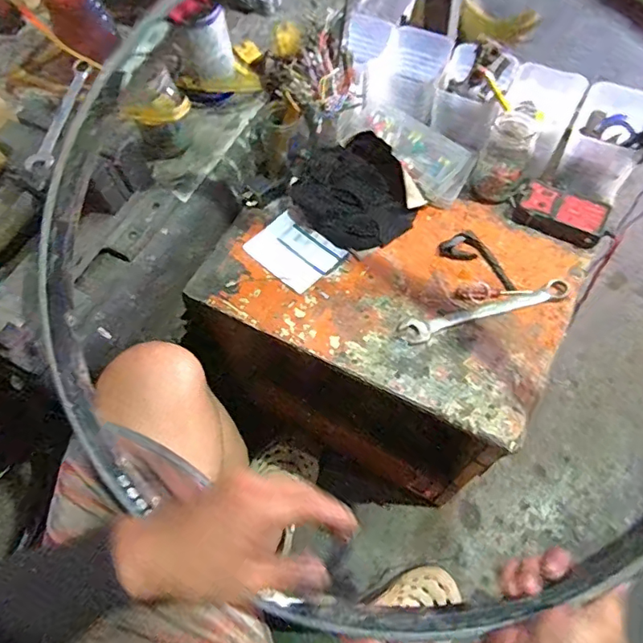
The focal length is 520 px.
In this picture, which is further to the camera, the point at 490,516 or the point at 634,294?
the point at 634,294

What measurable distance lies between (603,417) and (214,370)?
76.7 cm

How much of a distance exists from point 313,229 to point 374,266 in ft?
0.319

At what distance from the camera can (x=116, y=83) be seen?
389 mm

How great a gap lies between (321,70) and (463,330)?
0.378m

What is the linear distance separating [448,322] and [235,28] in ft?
1.801

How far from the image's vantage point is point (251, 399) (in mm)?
964

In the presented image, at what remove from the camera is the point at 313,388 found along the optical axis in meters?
0.983

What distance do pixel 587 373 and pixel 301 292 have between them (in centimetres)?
73.1

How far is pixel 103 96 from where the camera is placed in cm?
38.9

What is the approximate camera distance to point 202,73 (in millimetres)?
652

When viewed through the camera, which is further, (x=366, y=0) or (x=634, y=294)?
(x=634, y=294)

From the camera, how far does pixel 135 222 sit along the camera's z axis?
1.957 feet

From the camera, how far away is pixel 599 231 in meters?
0.640

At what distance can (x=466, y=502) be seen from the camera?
3.175 feet

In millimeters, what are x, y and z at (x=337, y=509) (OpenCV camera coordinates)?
(13, 143, 392)

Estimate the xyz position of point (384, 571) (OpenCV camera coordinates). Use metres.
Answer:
(0.113, 0.447, 0.922)

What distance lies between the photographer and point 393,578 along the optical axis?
912mm

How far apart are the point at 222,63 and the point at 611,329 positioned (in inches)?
36.70

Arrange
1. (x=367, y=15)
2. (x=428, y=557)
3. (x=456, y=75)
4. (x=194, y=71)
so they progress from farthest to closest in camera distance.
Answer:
(x=428, y=557), (x=367, y=15), (x=456, y=75), (x=194, y=71)

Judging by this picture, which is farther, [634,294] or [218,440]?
[634,294]

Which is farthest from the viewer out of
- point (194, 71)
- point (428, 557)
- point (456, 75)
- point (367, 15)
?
point (428, 557)

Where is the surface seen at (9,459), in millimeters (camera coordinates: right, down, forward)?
(-550, 243, 908)
